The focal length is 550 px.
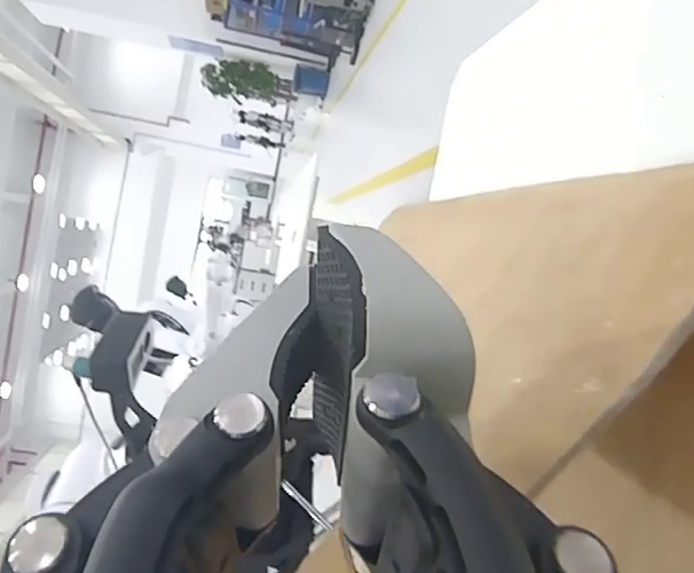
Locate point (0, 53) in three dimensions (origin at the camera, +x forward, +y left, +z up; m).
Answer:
(5.009, 3.367, 2.250)

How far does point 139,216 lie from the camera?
6.87 m

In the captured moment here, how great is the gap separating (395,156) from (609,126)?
10.150 feet

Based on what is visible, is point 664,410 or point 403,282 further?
point 664,410

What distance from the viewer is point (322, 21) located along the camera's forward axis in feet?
16.26

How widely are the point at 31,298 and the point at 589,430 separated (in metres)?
8.15

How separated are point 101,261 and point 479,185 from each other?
721.9cm

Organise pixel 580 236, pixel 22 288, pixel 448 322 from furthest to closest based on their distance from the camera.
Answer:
pixel 22 288 → pixel 580 236 → pixel 448 322

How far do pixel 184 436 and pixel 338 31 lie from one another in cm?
551.6

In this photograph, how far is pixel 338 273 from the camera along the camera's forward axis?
109mm

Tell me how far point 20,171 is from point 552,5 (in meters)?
7.62

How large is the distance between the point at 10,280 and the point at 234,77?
157.10 inches

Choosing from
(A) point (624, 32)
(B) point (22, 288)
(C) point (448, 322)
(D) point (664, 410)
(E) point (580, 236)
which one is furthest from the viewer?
(B) point (22, 288)

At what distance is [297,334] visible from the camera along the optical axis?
0.344 ft

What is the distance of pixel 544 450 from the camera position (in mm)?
120

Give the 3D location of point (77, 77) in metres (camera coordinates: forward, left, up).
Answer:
(6.720, 3.468, 2.661)

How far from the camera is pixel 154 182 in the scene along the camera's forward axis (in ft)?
22.40

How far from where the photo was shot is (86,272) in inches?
278.21

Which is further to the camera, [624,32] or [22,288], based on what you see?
[22,288]

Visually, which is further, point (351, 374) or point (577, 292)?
point (577, 292)

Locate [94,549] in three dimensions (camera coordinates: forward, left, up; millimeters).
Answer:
(66, 31, -32)

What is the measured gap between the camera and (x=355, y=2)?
4875 millimetres

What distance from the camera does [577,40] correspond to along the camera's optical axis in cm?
48.9
